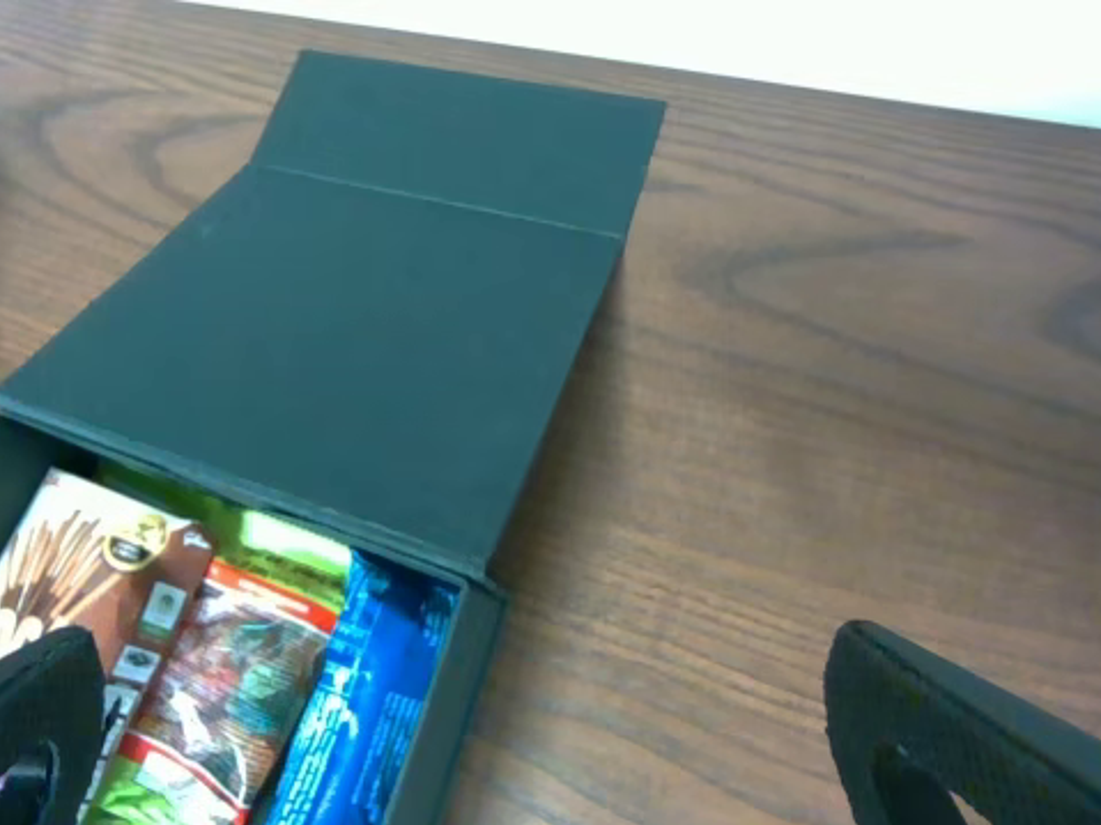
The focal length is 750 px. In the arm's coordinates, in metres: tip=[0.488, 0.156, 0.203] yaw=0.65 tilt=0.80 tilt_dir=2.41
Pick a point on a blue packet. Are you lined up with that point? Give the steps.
Blue packet: pixel (359, 720)
Where the gripper would land, going straight down: (560, 683)
Offset right in the image ~ -0.067 m
Offset up in the image ~ -0.012 m
Image right, in the arm's axes = (cos(yaw), sin(yaw)) = (cos(0.65), sin(0.65)) = (0.796, 0.605)
Image up, in the arm's axes = (-sin(yaw), cos(yaw)) = (-0.605, 0.796)
Move = offset right * image right + offset up * image up = -0.067 * (0.796, 0.605) + (-0.012) * (-0.605, 0.796) = (-0.046, -0.050) m
Goal = tip + move = (0.488, 0.156) + (-0.046, -0.050) = (0.442, 0.106) m
Length of the move = sqrt((-0.046)**2 + (-0.050)**2) = 0.068 m
Lined up (within 0.02 m)? 0.068 >= 0.02, so no
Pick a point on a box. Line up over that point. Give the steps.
Box: pixel (313, 366)
Where the gripper would land, going straight down: (560, 683)
Offset right in the image ~ -0.085 m
Offset up in the image ~ 0.115 m
Image right, in the arm's axes = (cos(yaw), sin(yaw)) = (cos(0.65), sin(0.65)) = (0.796, 0.605)
Image up, in the arm's axes = (-sin(yaw), cos(yaw)) = (-0.605, 0.796)
Move = offset right * image right + offset up * image up = -0.085 * (0.796, 0.605) + 0.115 * (-0.605, 0.796) = (-0.137, 0.040) m
Goal = tip + move = (0.488, 0.156) + (-0.137, 0.040) = (0.351, 0.196) m
Length of the move = sqrt((-0.137)**2 + 0.040**2) = 0.143 m
Lined up before moving (within 0.02 m)? 0.143 >= 0.02, so no
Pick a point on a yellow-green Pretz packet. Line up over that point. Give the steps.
Yellow-green Pretz packet: pixel (267, 548)
Where the gripper would land, going straight down: (560, 683)
Offset right in the image ~ -0.115 m
Offset up in the image ~ 0.051 m
Image right, in the arm's axes = (cos(yaw), sin(yaw)) = (cos(0.65), sin(0.65)) = (0.796, 0.605)
Image up, in the arm's axes = (-sin(yaw), cos(yaw)) = (-0.605, 0.796)
Move = offset right * image right + offset up * image up = -0.115 * (0.796, 0.605) + 0.051 * (-0.605, 0.796) = (-0.122, -0.029) m
Goal = tip + move = (0.488, 0.156) + (-0.122, -0.029) = (0.366, 0.127) m
Length of the move = sqrt((-0.122)**2 + (-0.029)**2) = 0.125 m
Lined up before moving (within 0.02 m)? 0.125 >= 0.02, so no
